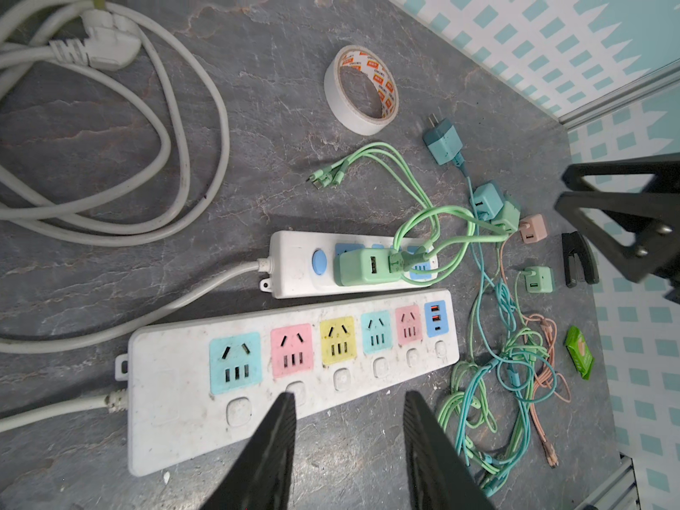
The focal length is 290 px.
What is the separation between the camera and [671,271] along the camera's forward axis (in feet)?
0.661

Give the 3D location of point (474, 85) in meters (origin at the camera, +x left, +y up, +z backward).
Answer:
(-0.233, 0.273, -0.478)

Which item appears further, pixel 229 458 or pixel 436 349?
pixel 436 349

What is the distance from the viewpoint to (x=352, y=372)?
0.807ft

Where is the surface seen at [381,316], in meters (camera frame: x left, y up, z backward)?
(-0.040, -0.054, -0.271)

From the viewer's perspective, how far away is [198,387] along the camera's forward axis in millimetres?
187

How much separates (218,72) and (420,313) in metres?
0.286

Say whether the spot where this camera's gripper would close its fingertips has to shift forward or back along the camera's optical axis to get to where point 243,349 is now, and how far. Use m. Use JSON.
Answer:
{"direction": "forward", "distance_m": 0.108}

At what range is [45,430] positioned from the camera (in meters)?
0.172

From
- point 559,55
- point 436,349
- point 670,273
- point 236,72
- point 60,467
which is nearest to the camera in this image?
point 60,467

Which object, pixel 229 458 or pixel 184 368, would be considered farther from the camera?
pixel 229 458

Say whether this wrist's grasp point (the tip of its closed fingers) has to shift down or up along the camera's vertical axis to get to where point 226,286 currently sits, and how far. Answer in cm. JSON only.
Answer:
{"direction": "up", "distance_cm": 2.5}

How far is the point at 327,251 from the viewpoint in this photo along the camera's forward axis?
0.828 feet

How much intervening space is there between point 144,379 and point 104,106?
7.09 inches

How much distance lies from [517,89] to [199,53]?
26.08 inches

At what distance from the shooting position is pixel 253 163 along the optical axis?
0.257 metres

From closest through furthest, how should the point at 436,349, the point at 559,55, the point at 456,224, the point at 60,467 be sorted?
1. the point at 60,467
2. the point at 436,349
3. the point at 456,224
4. the point at 559,55

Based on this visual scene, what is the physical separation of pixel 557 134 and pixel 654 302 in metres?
0.388

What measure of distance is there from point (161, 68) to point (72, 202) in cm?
11.9

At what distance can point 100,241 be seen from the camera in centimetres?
19.1

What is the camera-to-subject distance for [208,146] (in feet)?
0.786

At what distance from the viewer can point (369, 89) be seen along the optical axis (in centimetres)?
34.5

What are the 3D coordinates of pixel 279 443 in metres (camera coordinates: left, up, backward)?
(0.016, -0.047, -0.078)

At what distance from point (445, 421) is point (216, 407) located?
0.251 m

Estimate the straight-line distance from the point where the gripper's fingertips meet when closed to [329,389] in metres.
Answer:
0.147

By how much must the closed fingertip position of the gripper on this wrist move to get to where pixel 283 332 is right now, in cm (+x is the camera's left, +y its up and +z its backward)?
(4.5, -0.8, -12.4)

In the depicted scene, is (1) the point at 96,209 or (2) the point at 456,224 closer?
(1) the point at 96,209
